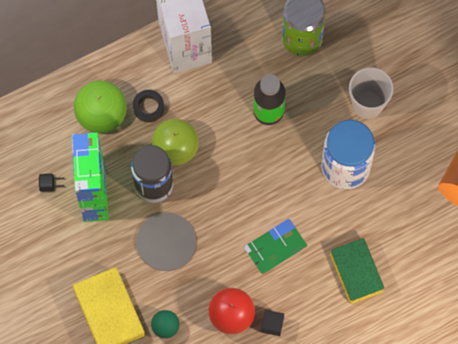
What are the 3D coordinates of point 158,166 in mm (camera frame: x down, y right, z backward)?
(-8, -107, -2929)

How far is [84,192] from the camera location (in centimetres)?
287.5

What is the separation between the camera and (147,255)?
3012 millimetres

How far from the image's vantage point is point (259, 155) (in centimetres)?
306.4

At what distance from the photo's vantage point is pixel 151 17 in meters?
3.76

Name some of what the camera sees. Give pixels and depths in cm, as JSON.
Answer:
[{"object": "ball", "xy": [165, 324], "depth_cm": 294.0}, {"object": "jar", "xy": [348, 154], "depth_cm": 292.8}]

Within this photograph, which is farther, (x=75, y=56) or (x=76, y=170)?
(x=75, y=56)

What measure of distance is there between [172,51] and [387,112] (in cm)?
36.3

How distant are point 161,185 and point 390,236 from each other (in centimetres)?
37.3

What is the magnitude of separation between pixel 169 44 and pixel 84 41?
707 mm

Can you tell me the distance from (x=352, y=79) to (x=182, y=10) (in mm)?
291

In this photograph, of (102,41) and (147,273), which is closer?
(147,273)

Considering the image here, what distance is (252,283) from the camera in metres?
3.00

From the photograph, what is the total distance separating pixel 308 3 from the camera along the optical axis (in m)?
3.01

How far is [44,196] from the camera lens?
304.5 cm

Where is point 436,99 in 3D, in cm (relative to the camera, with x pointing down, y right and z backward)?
(-11.7, 33.4, -309.0)

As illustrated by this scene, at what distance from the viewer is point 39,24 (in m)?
3.52
